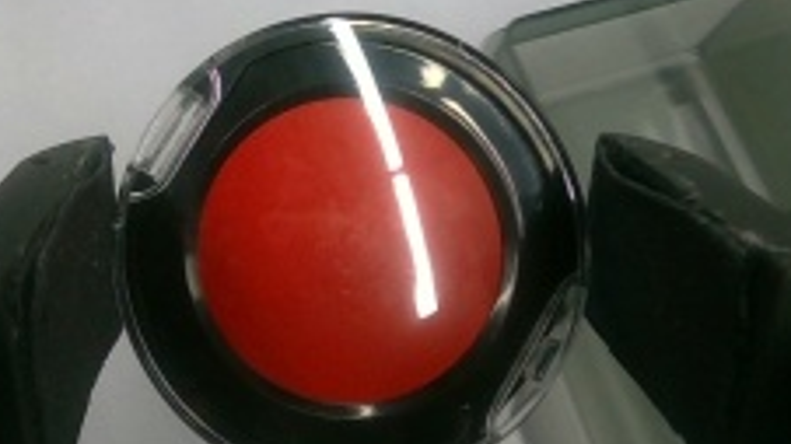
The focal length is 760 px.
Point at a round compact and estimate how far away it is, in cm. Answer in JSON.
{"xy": [351, 267], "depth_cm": 8.8}
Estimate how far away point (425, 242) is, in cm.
8.9
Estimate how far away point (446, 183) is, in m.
0.09
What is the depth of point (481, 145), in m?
0.09
